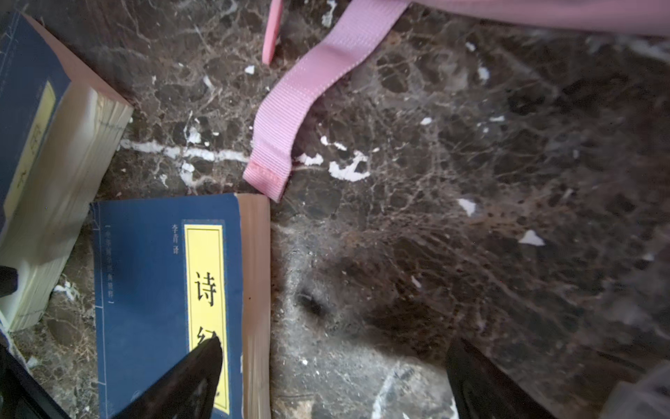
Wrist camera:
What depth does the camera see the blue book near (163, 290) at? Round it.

14 centimeters from the camera.

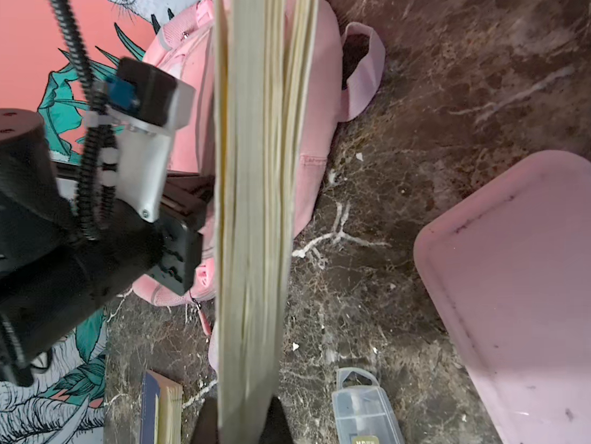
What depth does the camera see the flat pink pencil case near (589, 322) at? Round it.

17 centimeters from the camera.

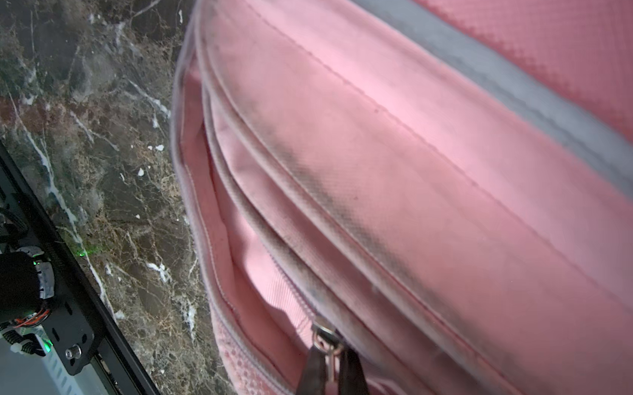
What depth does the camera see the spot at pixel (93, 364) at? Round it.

27 centimeters from the camera.

